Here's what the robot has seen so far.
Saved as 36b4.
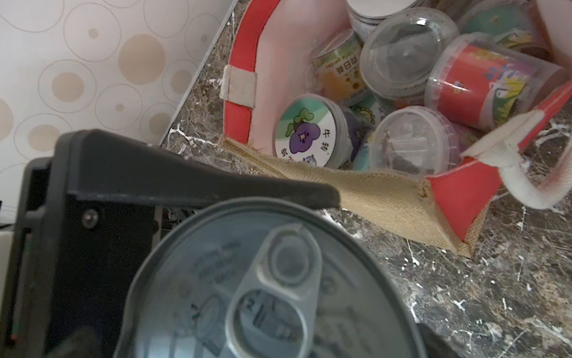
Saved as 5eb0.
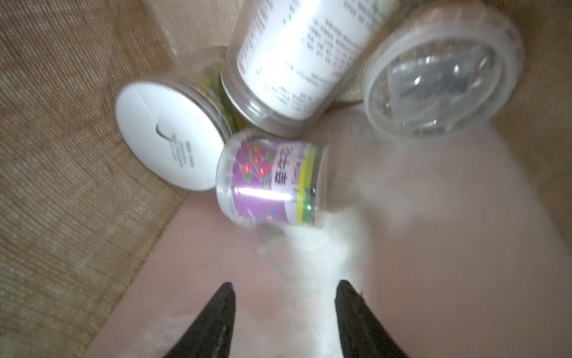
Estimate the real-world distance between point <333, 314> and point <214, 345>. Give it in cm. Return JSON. {"estimate_cm": 13.6}
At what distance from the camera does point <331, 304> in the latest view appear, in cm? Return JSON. {"estimate_cm": 18.1}
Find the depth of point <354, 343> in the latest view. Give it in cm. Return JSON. {"estimate_cm": 7.3}
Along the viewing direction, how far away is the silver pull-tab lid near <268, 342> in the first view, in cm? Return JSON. {"estimate_cm": 7.8}
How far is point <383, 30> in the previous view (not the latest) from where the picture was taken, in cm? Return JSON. {"estimate_cm": 31.5}
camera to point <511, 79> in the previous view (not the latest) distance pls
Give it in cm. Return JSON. {"estimate_cm": 24.1}
